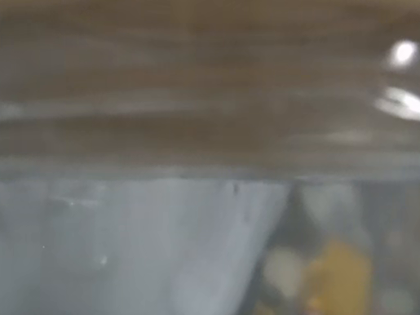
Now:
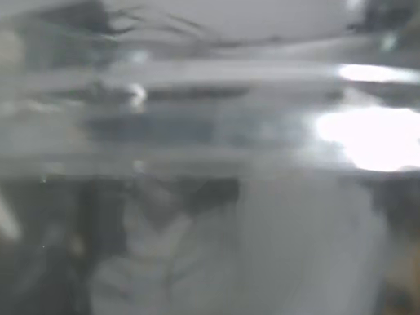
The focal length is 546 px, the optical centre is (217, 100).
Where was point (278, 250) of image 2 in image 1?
moved
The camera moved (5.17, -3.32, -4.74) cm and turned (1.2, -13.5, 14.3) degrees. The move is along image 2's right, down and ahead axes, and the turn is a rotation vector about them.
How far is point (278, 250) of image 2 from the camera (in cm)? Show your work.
Match in image 1: it moved, so can't triangulate
Depth: about 5.6 cm
